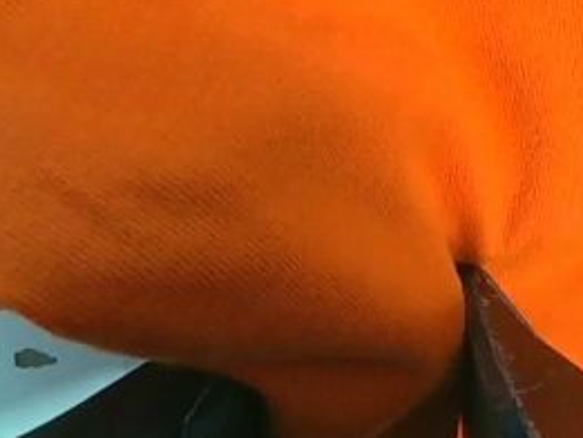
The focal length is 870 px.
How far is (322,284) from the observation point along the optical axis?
0.340 ft

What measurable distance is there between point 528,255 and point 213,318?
0.056 m

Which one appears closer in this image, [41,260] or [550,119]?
[41,260]

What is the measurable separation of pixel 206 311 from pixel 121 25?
0.108 ft

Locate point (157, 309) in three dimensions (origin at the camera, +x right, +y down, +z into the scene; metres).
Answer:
(-0.014, 0.010, 0.100)

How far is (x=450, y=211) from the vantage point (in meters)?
0.118

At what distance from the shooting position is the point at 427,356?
115 millimetres

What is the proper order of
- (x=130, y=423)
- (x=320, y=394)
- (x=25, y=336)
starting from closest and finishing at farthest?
1. (x=130, y=423)
2. (x=320, y=394)
3. (x=25, y=336)

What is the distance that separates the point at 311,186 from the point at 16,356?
63mm

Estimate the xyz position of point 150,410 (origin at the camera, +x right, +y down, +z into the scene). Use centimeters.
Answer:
(-1.3, 1.8, 9.0)

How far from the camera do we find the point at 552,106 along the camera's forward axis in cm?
12.2

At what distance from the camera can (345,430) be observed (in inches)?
4.49

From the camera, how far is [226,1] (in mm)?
98

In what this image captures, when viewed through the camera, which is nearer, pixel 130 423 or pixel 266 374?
pixel 130 423

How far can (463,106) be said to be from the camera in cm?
11.5

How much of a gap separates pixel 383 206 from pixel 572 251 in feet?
0.162

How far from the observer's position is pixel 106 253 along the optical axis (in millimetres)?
95

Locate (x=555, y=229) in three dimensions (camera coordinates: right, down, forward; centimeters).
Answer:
(4.1, 0.2, 13.2)

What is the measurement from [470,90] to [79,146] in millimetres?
52

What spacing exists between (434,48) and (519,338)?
0.039 metres

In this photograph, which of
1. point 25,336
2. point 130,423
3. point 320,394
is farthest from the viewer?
point 25,336

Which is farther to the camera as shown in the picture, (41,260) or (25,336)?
(25,336)

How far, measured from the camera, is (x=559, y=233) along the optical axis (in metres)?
0.133
